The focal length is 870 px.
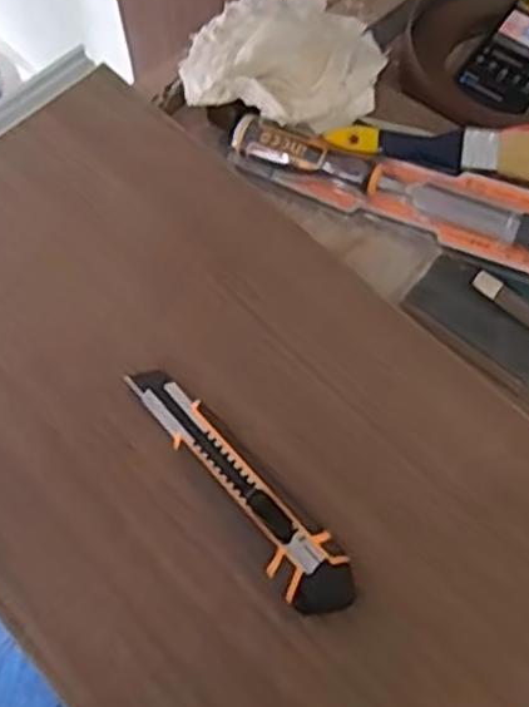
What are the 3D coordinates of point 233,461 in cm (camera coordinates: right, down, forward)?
(-2.1, 7.2, 62.1)

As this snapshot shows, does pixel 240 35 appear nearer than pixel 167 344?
No

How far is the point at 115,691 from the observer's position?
0.57m

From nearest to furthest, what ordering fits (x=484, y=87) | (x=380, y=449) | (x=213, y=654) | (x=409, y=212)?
(x=213, y=654) → (x=380, y=449) → (x=409, y=212) → (x=484, y=87)

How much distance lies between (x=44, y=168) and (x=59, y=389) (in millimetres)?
205

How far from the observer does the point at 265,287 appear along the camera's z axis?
67.4cm

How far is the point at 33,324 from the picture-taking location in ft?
2.22

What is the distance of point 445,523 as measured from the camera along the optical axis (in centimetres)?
61.5

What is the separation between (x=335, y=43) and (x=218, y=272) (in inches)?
9.56

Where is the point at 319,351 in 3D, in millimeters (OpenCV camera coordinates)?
(41, -3, 666)

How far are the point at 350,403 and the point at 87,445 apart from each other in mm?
190

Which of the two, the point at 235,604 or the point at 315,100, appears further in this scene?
the point at 315,100

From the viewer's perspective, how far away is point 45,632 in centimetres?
58.8

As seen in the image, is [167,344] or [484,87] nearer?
[167,344]

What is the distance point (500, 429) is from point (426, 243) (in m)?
0.17

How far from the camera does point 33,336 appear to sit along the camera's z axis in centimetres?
67.3

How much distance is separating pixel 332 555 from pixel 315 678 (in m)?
0.07

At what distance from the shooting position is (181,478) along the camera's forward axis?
0.62 meters

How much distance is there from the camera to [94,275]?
2.260ft

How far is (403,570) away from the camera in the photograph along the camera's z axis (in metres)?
0.61

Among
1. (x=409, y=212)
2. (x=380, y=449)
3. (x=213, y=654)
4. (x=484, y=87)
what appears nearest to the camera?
(x=213, y=654)

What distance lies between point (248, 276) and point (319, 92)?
18.5cm

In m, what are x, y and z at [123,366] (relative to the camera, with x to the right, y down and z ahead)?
(-0.104, 0.008, 0.657)
